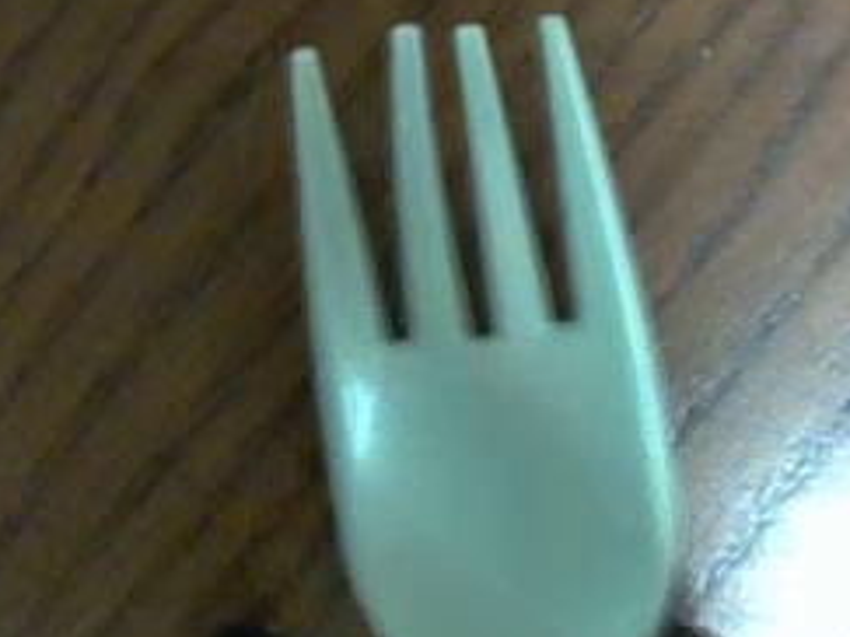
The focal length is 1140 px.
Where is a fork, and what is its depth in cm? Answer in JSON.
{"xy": [494, 439], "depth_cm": 8.3}
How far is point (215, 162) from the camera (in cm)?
8.7
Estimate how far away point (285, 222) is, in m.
0.088
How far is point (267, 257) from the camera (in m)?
0.088
